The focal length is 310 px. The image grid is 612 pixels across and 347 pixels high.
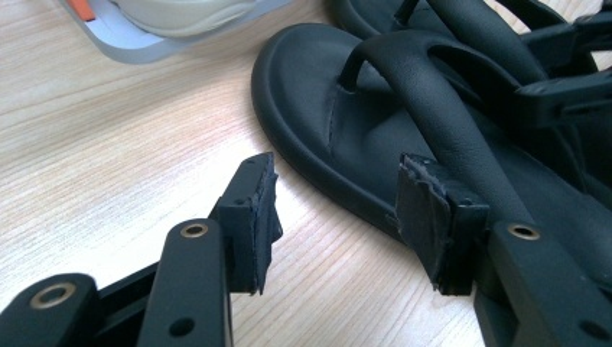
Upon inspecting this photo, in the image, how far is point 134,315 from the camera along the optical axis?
6.3 centimetres

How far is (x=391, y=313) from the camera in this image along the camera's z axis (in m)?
0.162

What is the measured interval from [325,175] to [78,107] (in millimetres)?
138

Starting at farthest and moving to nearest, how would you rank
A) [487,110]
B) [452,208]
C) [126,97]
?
[487,110]
[126,97]
[452,208]

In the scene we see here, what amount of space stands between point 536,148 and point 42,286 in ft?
0.814

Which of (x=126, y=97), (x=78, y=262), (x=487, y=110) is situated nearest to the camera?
(x=78, y=262)

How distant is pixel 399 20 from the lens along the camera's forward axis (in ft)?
0.806

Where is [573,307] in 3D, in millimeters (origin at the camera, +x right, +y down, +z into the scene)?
(43, 22, 50)

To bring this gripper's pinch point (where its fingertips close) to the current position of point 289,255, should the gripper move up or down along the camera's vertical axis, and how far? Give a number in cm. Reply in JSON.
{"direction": "down", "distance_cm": 3.6}

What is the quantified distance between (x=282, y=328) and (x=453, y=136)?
11.9 centimetres

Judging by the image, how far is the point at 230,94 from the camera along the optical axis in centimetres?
19.4

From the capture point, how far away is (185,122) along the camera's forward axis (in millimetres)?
179

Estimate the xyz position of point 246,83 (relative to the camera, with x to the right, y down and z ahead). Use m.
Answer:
(-0.038, -0.058, 0.201)

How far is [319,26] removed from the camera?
0.687 feet

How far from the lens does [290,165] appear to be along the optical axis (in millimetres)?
179

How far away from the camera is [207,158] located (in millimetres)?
173

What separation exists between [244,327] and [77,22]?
202mm

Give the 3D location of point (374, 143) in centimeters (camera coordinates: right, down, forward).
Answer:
(4.2, -1.7, 18.9)

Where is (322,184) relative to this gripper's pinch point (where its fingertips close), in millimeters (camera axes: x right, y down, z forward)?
(-1, 0, 60)

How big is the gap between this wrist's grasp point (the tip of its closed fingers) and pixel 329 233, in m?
0.065

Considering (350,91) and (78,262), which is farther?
(350,91)

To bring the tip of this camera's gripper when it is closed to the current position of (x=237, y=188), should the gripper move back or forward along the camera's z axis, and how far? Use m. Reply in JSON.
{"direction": "back", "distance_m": 0.030}

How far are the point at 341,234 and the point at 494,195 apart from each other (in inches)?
3.03

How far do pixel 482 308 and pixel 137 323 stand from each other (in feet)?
0.245

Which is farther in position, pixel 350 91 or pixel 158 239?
pixel 350 91

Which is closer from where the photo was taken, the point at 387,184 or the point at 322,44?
the point at 387,184

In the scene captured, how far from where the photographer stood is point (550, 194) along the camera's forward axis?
19.7 centimetres
